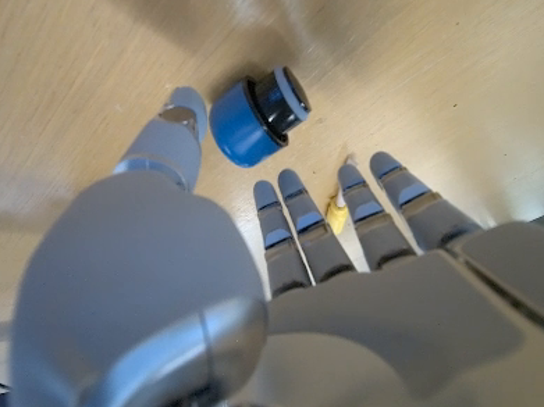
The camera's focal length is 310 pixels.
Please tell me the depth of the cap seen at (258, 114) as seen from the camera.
0.168 metres
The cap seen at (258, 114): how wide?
0.056 metres
